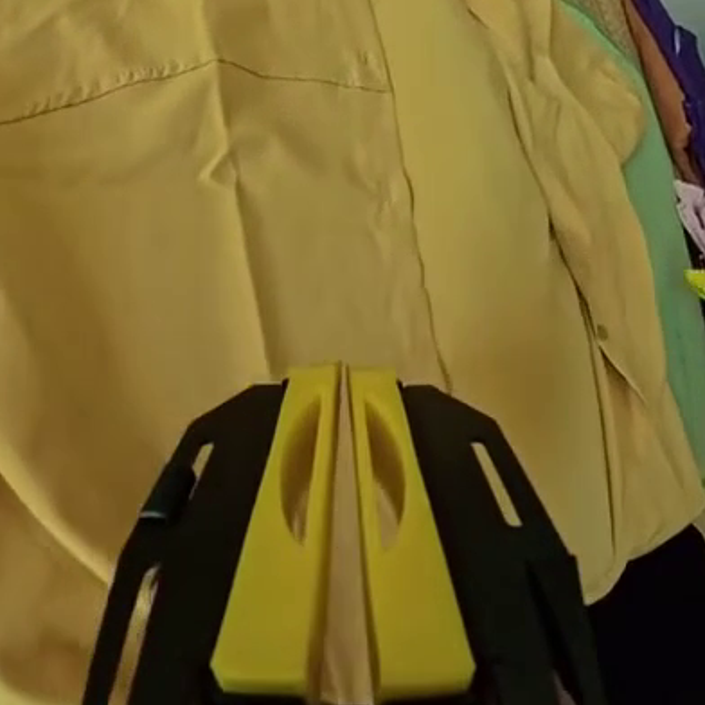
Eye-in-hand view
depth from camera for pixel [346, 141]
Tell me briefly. 31.0 centimetres or so.
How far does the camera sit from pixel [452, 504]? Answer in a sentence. I'd say 8.5 centimetres.
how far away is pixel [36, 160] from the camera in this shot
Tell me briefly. About 19.5 centimetres from the camera.
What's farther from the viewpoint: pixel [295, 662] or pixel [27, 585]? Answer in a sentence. That's pixel [27, 585].
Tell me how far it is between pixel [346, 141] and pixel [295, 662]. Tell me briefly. Roughly 30.6 centimetres.
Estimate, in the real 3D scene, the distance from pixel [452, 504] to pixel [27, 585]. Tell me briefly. ~17.6 centimetres
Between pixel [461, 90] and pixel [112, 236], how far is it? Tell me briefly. Just about 26.4 centimetres.
